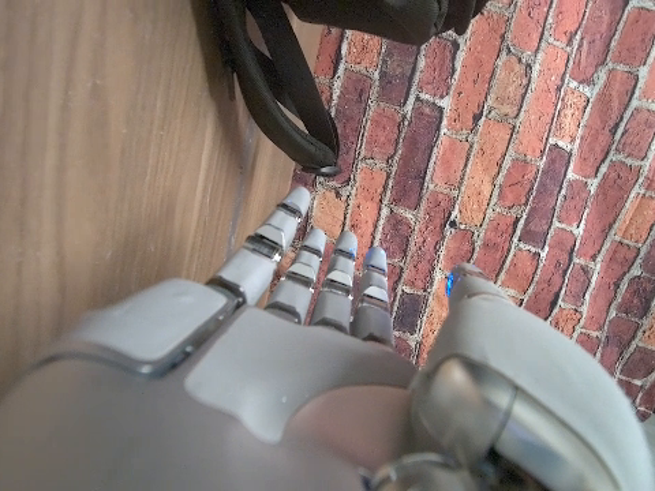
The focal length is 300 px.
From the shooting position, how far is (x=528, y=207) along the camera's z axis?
1.864 ft

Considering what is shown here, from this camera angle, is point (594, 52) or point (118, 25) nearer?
point (118, 25)

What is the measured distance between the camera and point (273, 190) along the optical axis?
1.523ft

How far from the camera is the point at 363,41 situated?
543mm

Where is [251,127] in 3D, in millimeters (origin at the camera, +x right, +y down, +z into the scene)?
(-74, -110, 319)

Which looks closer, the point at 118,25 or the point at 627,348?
the point at 118,25

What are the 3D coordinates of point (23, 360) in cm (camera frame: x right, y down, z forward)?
(-12.3, 4.4, 13.6)

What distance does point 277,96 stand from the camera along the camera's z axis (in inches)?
11.03

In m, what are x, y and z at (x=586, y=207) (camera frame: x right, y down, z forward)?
(0.526, -0.071, 0.566)

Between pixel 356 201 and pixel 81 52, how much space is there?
49.2 centimetres

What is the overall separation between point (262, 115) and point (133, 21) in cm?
10.0

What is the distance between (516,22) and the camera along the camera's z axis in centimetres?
51.0

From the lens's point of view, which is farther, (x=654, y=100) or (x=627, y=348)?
(x=627, y=348)

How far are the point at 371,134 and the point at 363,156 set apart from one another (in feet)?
0.129

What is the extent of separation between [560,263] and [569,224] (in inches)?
3.05

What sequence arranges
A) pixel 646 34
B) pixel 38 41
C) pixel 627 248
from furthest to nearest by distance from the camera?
1. pixel 627 248
2. pixel 646 34
3. pixel 38 41

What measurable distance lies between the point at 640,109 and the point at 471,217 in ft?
1.171

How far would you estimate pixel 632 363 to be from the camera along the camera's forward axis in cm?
61.5

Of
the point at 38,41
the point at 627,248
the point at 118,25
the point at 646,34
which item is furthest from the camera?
the point at 627,248

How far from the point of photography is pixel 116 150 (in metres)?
0.159

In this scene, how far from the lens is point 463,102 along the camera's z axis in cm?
54.5

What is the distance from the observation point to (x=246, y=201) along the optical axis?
0.357 metres

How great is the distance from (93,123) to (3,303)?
0.073 metres
